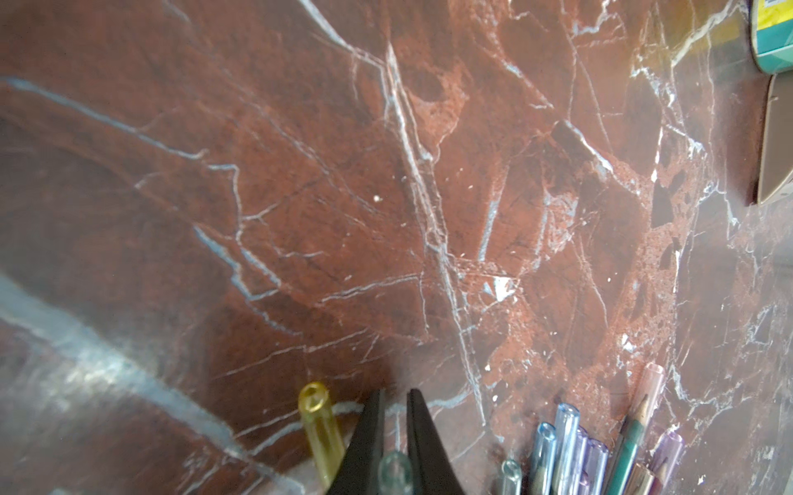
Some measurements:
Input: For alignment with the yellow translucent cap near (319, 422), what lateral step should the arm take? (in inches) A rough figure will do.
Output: I'd say 1 in left.
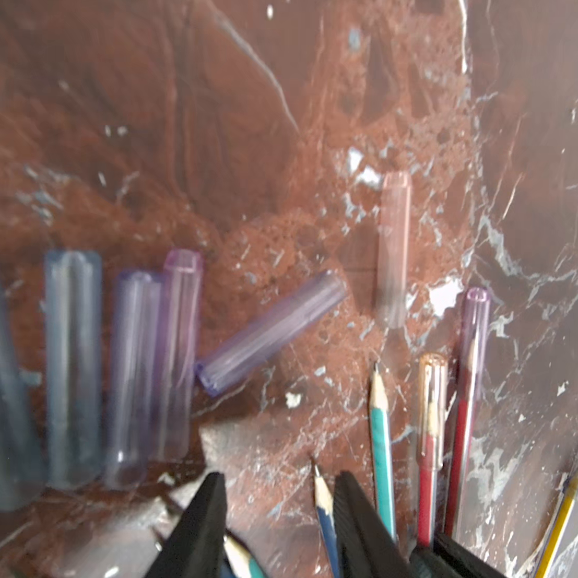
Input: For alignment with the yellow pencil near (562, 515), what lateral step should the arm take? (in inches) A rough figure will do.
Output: I'd say 9 in right.
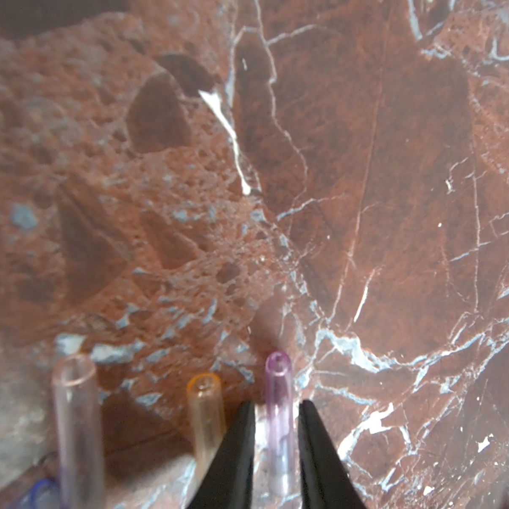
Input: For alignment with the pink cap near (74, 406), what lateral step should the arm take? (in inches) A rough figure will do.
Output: I'd say 2 in left.
